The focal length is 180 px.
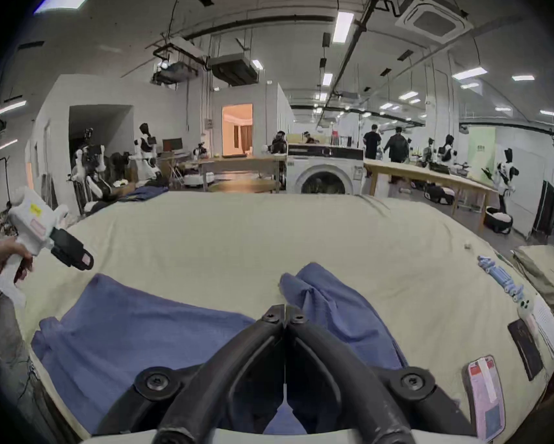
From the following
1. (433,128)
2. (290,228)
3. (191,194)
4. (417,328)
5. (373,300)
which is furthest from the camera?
(433,128)

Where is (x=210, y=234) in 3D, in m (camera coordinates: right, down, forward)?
(-0.200, 0.036, 0.533)

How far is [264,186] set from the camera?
1809 millimetres

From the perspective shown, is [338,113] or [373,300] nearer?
[373,300]

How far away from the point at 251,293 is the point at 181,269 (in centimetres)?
17.6

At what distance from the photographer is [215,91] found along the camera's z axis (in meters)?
5.241

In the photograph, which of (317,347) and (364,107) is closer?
(317,347)

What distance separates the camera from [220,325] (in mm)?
244

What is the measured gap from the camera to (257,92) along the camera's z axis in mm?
5175

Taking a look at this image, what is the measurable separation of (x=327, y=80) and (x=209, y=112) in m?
4.400

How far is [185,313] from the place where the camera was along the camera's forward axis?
0.846 ft

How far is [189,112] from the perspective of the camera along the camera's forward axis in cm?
499.7

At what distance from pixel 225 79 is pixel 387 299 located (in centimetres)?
646.6

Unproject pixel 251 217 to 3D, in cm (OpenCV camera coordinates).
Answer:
(-9.4, -1.6, 66.0)

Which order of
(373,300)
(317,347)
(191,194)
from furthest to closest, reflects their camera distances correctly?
(191,194), (373,300), (317,347)

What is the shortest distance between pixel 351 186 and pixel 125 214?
147.5 centimetres

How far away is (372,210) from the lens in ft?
2.390

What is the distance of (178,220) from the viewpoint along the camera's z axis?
2.084 ft

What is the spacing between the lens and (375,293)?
0.298 meters

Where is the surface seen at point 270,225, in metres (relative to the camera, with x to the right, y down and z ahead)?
(-0.020, 0.010, 0.593)

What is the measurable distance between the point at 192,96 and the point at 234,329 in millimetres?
6798

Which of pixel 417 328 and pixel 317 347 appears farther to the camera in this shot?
pixel 417 328

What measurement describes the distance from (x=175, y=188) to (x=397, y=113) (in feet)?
28.397
